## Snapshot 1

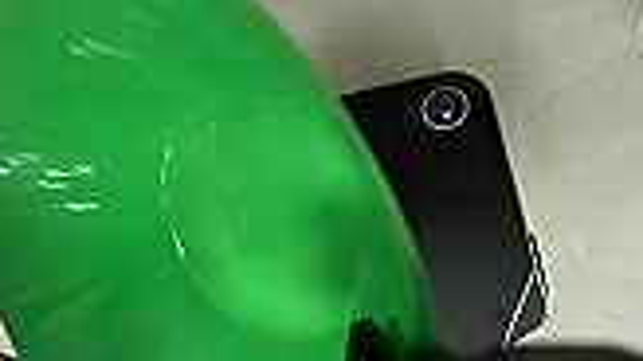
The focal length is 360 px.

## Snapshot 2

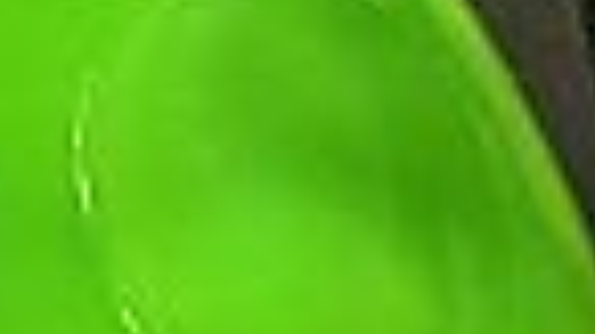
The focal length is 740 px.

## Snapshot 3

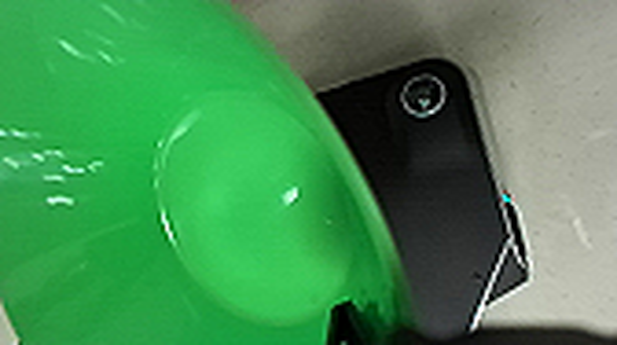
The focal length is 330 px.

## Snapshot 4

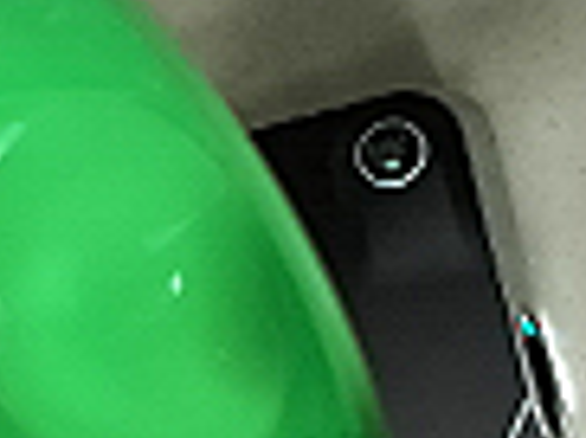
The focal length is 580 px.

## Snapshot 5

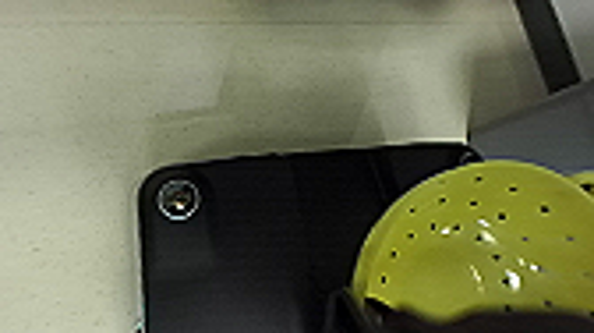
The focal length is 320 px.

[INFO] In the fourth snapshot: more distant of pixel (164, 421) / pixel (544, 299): pixel (544, 299)
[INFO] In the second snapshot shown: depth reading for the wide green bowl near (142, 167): 183 mm
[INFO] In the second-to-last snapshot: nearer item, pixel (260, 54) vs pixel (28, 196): pixel (28, 196)
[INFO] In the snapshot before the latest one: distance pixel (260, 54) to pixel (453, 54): 250 mm
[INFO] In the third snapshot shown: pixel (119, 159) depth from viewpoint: 180 mm
